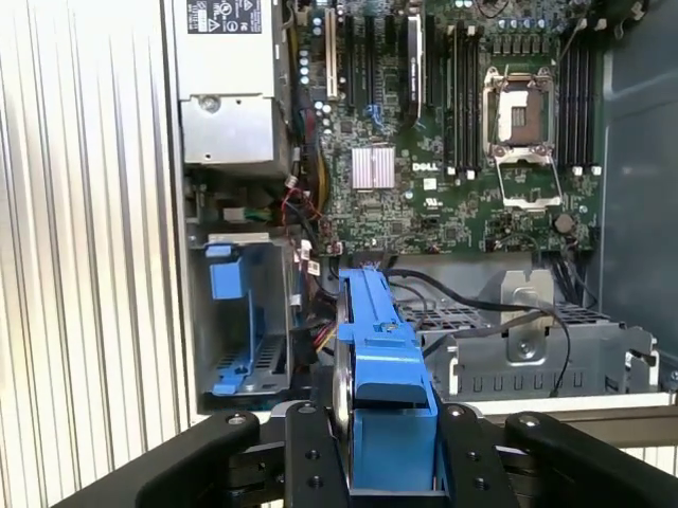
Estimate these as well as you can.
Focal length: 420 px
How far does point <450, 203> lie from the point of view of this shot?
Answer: Looks like 44.1 centimeters.
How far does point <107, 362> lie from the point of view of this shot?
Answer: Looks like 46.6 centimeters.
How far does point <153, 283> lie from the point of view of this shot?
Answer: Looks like 46.2 centimeters.
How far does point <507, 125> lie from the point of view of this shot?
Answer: Looks like 43.2 centimeters.
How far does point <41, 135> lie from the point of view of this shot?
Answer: Looks like 43.8 centimeters.
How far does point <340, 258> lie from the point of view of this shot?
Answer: Looks like 45.1 centimeters.
